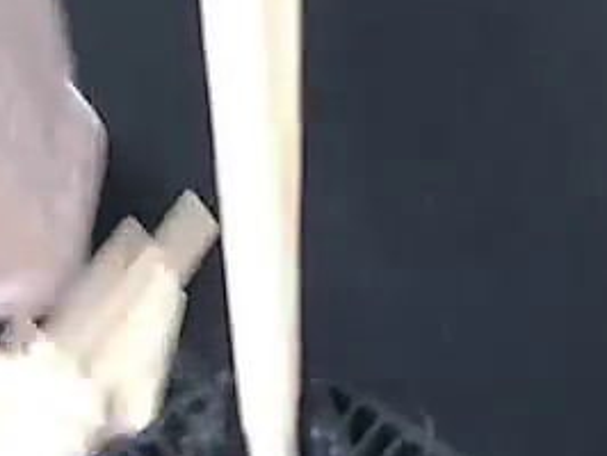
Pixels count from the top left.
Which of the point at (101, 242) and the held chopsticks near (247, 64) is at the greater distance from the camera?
point at (101, 242)
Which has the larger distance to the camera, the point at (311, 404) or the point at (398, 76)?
point at (398, 76)
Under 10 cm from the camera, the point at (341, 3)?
No
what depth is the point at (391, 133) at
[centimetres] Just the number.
30.6
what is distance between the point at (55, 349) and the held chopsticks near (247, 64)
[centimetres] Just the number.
16.5
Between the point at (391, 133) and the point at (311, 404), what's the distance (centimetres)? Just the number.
19.0
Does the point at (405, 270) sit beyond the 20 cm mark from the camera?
Yes
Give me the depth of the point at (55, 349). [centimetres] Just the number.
26.7
